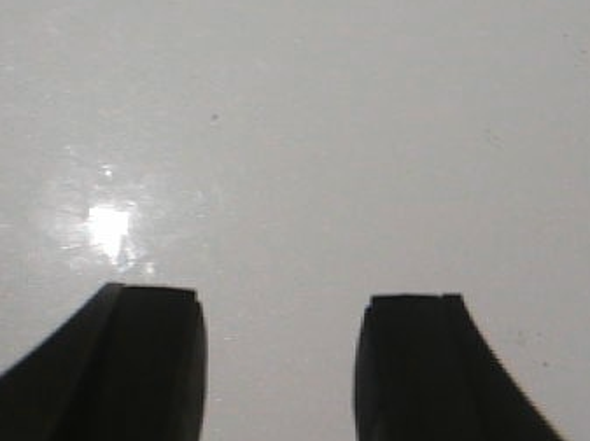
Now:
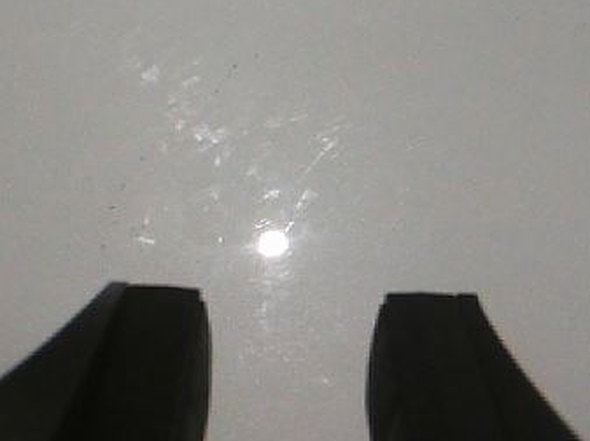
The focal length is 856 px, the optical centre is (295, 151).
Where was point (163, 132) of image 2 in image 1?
out of view
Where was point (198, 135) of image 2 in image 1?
out of view
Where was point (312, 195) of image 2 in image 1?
out of view
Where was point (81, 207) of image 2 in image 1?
out of view
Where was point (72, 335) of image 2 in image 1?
on the gripper
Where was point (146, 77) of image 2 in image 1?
out of view
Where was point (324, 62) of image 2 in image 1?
out of view
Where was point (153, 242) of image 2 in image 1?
out of view
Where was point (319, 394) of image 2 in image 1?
out of view
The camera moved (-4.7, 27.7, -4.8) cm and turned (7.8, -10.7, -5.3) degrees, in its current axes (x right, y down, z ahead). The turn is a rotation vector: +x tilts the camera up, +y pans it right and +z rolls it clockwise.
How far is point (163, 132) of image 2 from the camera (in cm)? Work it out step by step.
Same point in image 1: out of view, so can't triangulate
Depth ≈ 42.1 cm
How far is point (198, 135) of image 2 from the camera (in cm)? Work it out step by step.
Same point in image 1: out of view, so can't triangulate
Depth ≈ 41.7 cm
